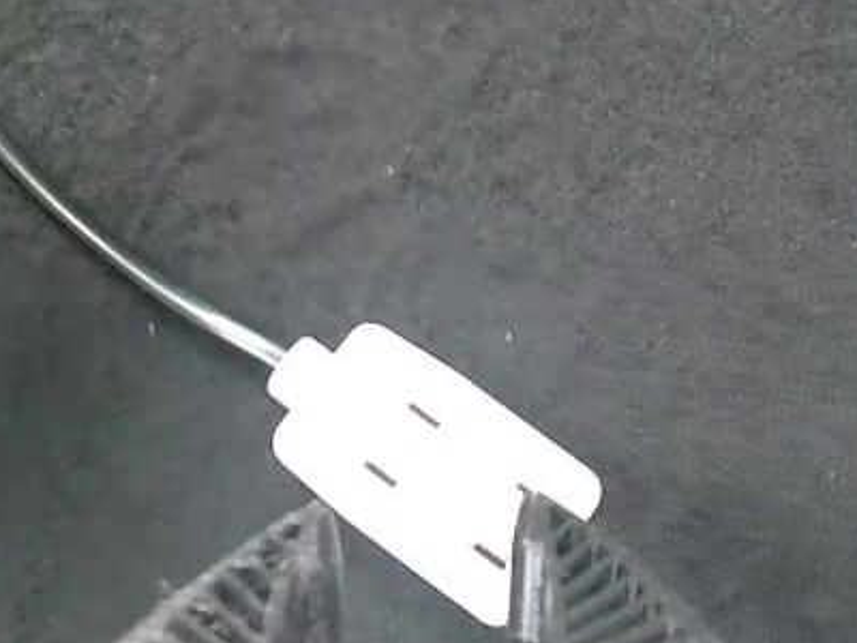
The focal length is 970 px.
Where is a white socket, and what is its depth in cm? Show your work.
Location: (418, 455)
Endpoints: (365, 534), (475, 384)
Size in the image = √((475 - 365)² + (534 - 384)²) = 186 px
True size ≈ 3.2 cm
Depth = focal length · true size / size in the image = 970 · 3.2 / 186 = 16.7 cm
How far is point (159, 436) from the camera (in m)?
0.17
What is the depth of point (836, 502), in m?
0.18
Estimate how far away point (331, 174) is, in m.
0.18
